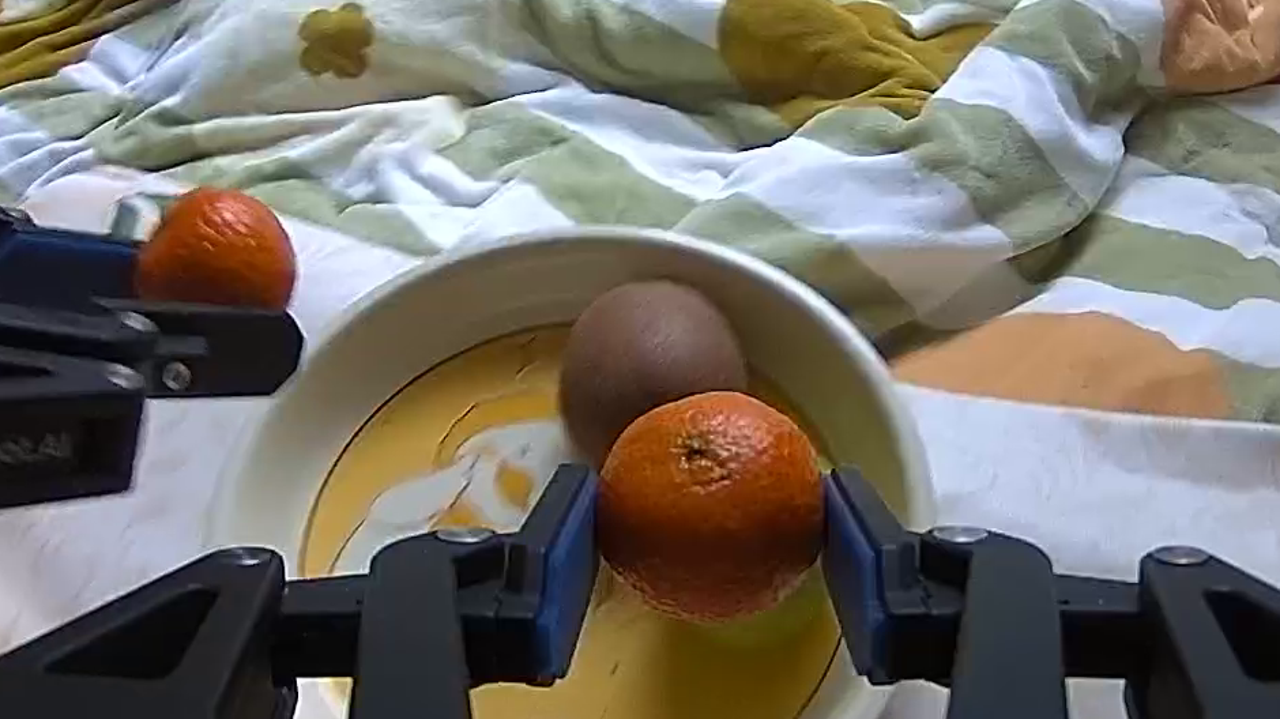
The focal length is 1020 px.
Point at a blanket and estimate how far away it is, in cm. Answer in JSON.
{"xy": [1124, 102], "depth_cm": 63.1}
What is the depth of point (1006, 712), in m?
0.066
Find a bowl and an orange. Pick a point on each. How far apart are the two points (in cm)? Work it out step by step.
Bowl: at (443, 305), depth ≈ 31.2 cm
Orange: at (707, 490), depth ≈ 12.1 cm
Difference in the image plane ≈ 8.3 cm
Depth difference = 31.2 − 12.1 = 19.1 cm
Total distance = √(difference in the image plane² + depth difference²) = √(8.3² + 19.1²) = 20.8 cm
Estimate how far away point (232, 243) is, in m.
0.184
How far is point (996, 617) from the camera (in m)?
0.082
